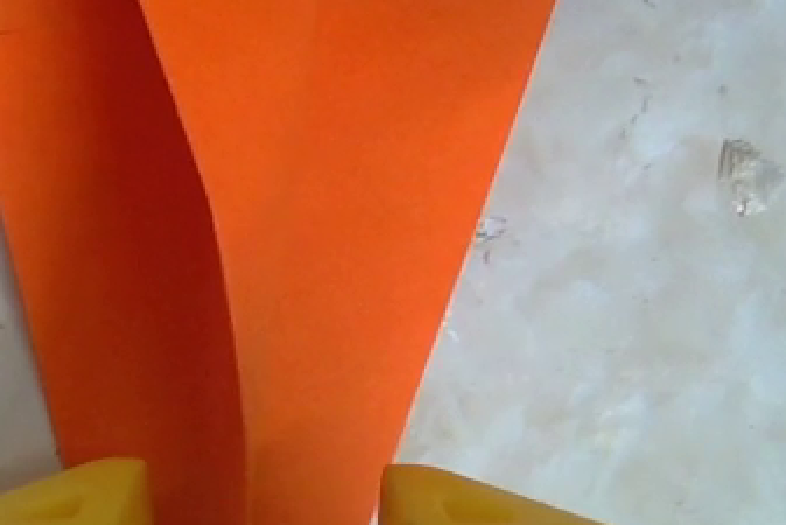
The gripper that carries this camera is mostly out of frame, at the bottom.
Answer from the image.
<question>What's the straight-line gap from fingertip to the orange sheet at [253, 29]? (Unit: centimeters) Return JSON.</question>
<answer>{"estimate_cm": 5.5}</answer>
